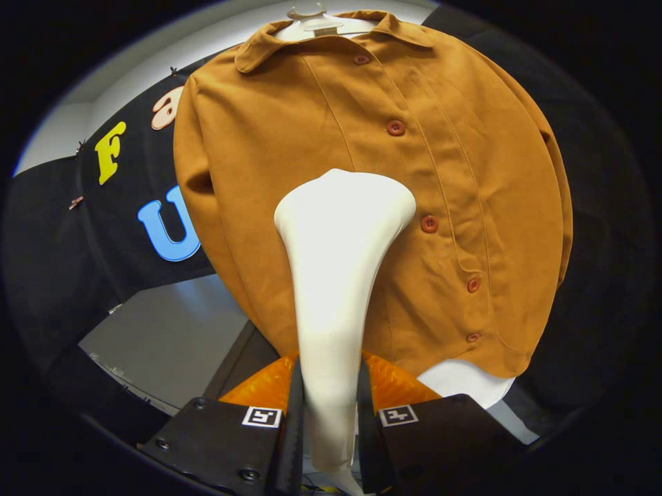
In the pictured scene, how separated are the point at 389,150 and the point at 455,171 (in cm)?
6.7

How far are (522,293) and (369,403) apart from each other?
0.235m

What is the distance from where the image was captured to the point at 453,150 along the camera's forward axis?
0.172 meters

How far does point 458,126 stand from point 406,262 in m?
0.166

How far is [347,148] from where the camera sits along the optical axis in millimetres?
183

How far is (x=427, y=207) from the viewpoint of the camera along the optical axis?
0.188m

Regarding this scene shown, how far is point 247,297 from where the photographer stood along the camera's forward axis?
0.226m

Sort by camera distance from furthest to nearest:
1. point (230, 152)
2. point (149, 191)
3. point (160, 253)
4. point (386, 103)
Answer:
point (160, 253), point (149, 191), point (230, 152), point (386, 103)

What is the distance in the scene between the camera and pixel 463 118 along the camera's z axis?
6.24 inches

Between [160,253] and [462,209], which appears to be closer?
[462,209]

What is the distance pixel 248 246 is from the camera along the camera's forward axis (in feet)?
0.684

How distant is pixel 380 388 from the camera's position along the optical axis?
0.084m

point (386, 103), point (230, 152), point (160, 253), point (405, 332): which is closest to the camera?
point (386, 103)

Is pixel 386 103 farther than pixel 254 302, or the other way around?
pixel 254 302

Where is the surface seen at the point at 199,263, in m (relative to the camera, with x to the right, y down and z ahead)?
(-0.551, 0.069, 0.833)

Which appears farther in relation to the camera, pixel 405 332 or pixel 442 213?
pixel 405 332

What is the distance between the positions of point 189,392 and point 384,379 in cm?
16.4

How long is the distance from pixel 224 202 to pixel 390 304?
7.98 inches

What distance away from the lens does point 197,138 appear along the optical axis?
19.7cm

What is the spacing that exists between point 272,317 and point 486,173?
0.276 meters

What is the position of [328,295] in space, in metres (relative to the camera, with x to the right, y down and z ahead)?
(-0.001, 0.029, 0.117)

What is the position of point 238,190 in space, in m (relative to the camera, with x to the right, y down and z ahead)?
(-0.089, -0.065, 0.201)

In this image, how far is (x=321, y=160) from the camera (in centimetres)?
18.7
